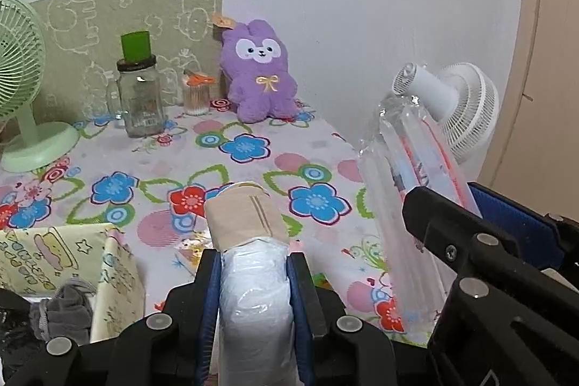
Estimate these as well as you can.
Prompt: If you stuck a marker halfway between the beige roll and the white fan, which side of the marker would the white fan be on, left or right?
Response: right

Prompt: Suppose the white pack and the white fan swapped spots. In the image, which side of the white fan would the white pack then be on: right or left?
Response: right

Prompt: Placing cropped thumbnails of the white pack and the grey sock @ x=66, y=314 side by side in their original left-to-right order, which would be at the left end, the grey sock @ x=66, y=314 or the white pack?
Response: the grey sock

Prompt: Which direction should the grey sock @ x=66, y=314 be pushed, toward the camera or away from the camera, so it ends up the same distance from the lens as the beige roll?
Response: toward the camera

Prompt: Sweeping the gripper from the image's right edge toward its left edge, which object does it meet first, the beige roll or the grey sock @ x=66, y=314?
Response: the beige roll

